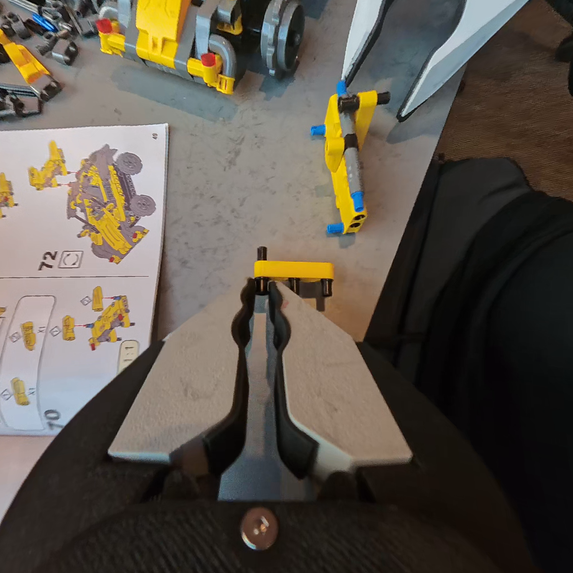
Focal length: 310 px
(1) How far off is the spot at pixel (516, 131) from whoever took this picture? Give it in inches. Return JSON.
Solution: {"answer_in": 42.1}
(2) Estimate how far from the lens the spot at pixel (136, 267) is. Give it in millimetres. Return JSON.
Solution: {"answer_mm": 164}
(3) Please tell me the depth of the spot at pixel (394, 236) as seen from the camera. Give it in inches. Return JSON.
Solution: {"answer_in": 7.2}
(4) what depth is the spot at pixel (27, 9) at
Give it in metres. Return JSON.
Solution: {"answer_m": 0.220}
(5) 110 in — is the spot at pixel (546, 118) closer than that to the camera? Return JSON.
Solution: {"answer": true}
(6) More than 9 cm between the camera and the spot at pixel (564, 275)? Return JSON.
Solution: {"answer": true}
